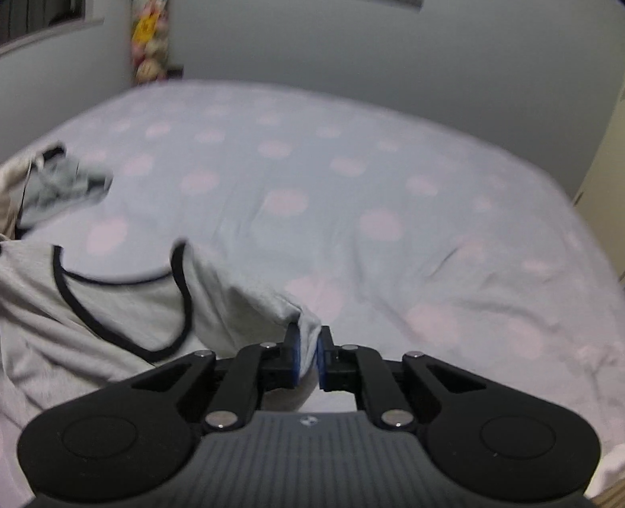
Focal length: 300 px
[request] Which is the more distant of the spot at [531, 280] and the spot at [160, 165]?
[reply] the spot at [160, 165]
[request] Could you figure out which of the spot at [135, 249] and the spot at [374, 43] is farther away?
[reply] Farther: the spot at [374, 43]
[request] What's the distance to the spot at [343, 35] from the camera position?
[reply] The depth is 119.7 cm.
